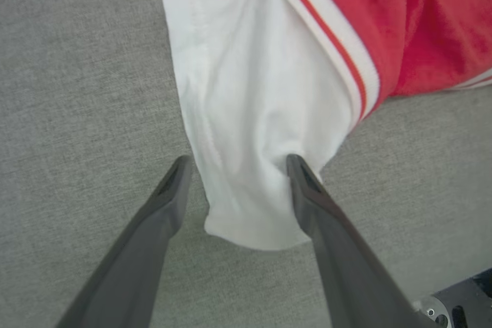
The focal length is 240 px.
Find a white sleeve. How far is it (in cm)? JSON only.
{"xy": [268, 106], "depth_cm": 10.1}
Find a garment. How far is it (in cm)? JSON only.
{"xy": [297, 48], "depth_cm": 10.0}
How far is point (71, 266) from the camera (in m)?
0.121
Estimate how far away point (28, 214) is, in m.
0.118
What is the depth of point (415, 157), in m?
0.133
